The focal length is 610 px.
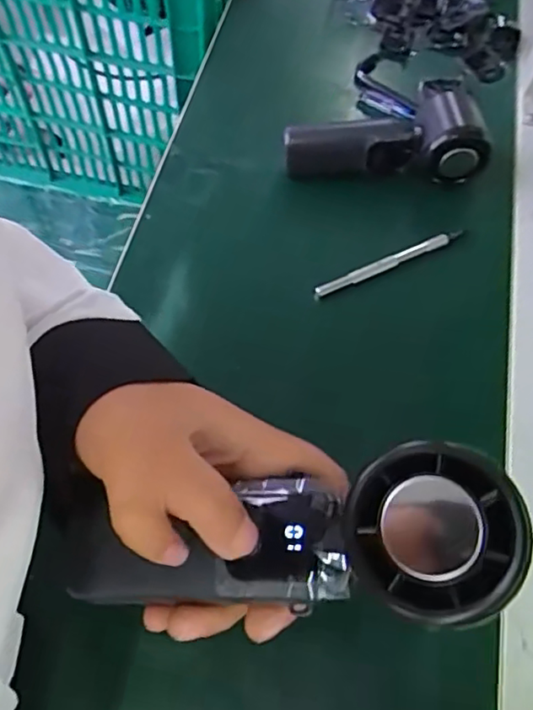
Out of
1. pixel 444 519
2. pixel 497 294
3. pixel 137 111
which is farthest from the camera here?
pixel 137 111

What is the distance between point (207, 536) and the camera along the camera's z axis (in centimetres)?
20.4

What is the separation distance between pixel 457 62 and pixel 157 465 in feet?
1.805

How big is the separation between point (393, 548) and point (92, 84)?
2.510ft

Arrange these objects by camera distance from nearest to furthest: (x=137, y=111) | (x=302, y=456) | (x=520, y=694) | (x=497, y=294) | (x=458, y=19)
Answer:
(x=302, y=456), (x=520, y=694), (x=497, y=294), (x=458, y=19), (x=137, y=111)

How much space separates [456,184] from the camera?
0.502 meters

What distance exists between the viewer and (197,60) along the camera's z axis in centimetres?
69.8

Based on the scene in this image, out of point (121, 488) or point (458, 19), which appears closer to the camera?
point (121, 488)

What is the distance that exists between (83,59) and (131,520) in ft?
2.339

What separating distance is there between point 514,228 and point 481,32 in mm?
249

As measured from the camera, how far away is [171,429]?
21.8 cm

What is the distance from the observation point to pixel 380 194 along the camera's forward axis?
49.9cm

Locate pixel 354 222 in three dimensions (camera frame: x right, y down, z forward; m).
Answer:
(0.072, -0.108, 0.492)

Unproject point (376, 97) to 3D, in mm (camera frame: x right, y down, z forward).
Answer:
(102, -240, 560)

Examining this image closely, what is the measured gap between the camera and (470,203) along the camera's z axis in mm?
483

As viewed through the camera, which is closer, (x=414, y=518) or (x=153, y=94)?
(x=414, y=518)

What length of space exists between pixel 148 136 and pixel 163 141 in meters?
0.021

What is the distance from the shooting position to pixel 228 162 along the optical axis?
1.683 feet

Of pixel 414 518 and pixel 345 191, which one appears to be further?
pixel 345 191

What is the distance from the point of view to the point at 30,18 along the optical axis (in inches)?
27.89

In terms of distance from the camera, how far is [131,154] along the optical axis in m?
0.854

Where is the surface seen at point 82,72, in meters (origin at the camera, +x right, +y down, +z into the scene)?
(-0.235, -0.359, 0.763)

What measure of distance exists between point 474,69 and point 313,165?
21.1 centimetres
